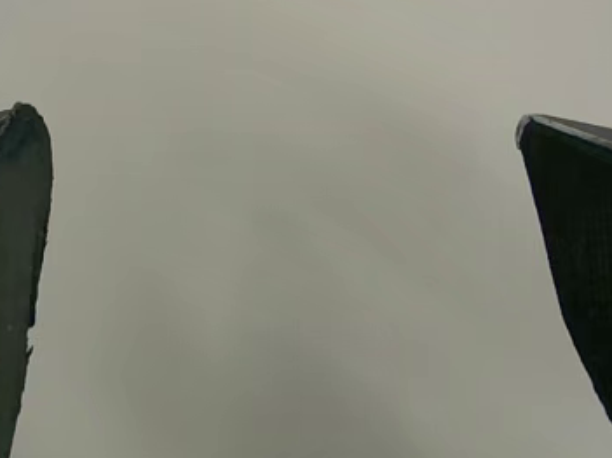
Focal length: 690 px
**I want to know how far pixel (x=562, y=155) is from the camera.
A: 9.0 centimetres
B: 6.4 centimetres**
A

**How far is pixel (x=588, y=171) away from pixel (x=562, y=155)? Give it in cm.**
0.7 centimetres.

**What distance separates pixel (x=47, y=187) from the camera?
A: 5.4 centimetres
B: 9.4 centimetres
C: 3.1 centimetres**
B

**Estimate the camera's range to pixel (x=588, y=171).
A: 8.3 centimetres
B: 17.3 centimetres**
A

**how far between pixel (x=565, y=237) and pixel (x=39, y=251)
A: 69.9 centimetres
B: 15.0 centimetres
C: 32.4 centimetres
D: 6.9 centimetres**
D

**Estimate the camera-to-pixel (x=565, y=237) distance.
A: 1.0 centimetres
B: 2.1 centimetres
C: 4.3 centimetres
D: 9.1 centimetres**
D

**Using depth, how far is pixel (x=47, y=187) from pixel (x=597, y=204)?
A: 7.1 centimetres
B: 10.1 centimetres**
A

